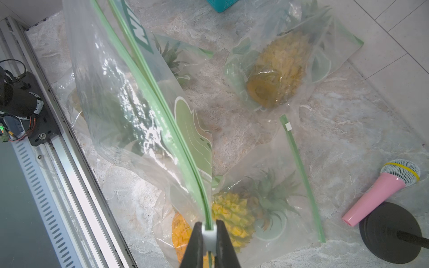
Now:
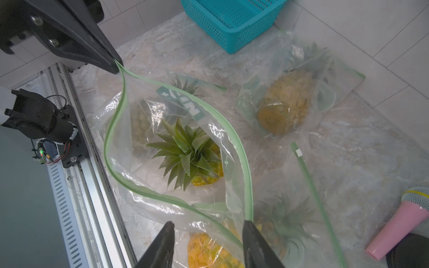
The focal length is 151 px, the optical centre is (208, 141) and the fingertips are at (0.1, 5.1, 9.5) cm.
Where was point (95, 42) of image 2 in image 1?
out of view
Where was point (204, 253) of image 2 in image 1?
[188, 229]
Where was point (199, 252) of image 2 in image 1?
[183, 228]
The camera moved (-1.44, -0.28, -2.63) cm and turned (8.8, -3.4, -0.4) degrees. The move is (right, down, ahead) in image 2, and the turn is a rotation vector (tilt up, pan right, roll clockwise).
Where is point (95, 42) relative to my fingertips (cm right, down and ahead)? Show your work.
In image 1: out of view, so can't triangulate
Estimated depth ~ 13.8 cm
Right of the camera ~ -10.3 cm
Down from the camera ~ -8.6 cm
Offset = (right, down, depth) - fingertips = (-10.3, -8.6, 13.8) - (0.1, 5.1, 9.5) = (-10.4, -13.7, 4.3) cm
Would closing now pinch that exact spot? no
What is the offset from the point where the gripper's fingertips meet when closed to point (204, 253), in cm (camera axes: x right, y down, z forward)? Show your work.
In image 1: (188, 229)
Lens distortion: small
Corrected for the turn = (188, 229) rotated by (-8.8, 3.4, 0.4) degrees = (195, 263)
Disparity in y = 263 - 253 = 10 px
Pixels from centre = 263 - 141 = 122 px
Depth = (focal length * move down - pixels from centre * move ahead) / disparity = (151 * (-0.28) - 122 * (-2.63)) / 10 = (-42.28 - (-320.86)) / 10 = 278.58 / 10 = 27.9 cm
Right of the camera ~ -0.7 cm
Down from the camera ~ 19.2 cm
Offset = (right, down, depth) - fingertips = (-0.7, 19.2, 27.9) - (0.1, 5.1, 9.5) = (-0.8, 14.1, 18.4) cm
Would closing now pinch that exact spot? no
